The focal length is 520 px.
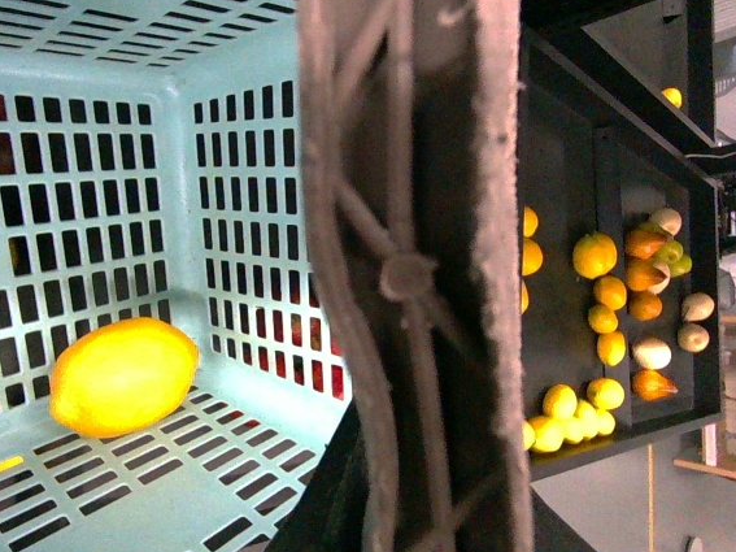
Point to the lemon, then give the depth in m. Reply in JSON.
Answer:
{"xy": [122, 377], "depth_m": 0.273}

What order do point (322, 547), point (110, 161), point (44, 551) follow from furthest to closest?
point (110, 161) → point (44, 551) → point (322, 547)

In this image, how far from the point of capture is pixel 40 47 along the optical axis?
0.244 metres

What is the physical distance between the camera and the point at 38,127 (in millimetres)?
269

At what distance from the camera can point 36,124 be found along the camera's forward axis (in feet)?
0.881

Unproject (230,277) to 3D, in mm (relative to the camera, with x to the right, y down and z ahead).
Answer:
(-88, 1, 329)

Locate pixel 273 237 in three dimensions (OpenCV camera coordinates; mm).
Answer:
(-55, -22, 297)

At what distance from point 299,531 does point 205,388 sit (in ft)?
0.991

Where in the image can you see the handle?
[410,274]

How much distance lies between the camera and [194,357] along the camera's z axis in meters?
0.306

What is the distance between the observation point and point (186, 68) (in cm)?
30.5

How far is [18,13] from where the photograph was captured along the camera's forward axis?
202 mm

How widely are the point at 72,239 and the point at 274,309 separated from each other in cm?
12.3

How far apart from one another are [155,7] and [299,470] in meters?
0.233

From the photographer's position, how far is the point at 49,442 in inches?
11.33

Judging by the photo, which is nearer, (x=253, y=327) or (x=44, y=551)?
(x=44, y=551)

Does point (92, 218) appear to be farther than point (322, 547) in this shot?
Yes

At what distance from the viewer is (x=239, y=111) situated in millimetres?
292

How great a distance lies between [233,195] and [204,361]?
4.80 inches
